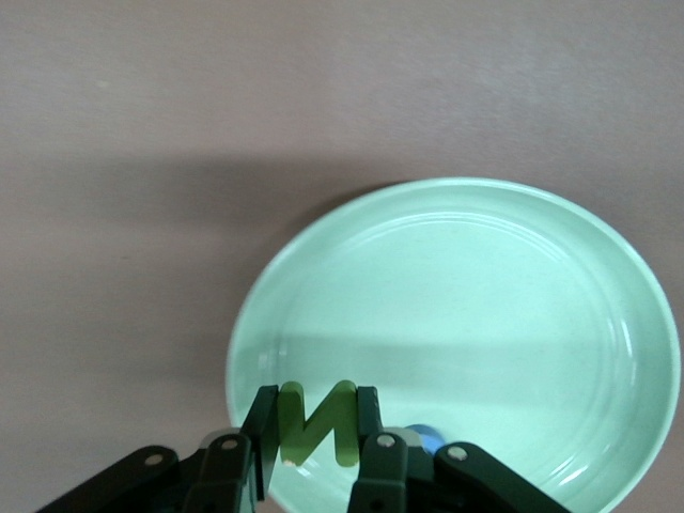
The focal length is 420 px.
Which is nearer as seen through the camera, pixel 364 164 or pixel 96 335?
pixel 364 164

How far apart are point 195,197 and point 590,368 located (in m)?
0.204

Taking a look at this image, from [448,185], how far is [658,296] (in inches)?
3.77

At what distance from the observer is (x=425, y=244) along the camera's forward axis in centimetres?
18.7

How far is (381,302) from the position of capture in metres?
0.196

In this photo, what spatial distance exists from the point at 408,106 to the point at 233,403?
0.153 m

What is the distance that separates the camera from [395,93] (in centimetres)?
17.5

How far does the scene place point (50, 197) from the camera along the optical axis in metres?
0.195

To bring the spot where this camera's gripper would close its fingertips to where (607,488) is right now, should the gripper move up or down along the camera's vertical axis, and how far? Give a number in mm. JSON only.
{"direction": "down", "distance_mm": 49}

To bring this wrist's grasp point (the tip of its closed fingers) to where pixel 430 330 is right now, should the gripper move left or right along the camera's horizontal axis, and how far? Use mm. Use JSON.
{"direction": "right", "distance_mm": 52}

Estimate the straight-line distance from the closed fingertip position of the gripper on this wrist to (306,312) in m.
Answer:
0.049

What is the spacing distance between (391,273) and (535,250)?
65 millimetres

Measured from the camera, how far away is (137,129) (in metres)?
0.185

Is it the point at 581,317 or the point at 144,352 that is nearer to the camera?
the point at 581,317

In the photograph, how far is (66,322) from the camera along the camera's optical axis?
0.696ft

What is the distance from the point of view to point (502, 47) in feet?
0.552

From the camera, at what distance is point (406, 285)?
193 millimetres

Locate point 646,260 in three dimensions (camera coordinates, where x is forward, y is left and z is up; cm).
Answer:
(18.8, -13.8, -0.1)

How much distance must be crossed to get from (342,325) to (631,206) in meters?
0.141

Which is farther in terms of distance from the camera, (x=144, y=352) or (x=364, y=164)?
(x=144, y=352)

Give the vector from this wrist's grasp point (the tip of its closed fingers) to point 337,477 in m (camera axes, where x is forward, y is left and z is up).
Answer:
(0.055, -0.007, -0.057)

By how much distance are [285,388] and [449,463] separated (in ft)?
0.223

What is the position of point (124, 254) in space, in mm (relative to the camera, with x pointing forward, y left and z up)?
(201, 107, 2)

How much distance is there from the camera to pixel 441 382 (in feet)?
0.674

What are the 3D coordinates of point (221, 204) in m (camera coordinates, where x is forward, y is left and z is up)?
(0.192, 0.057, 0.025)
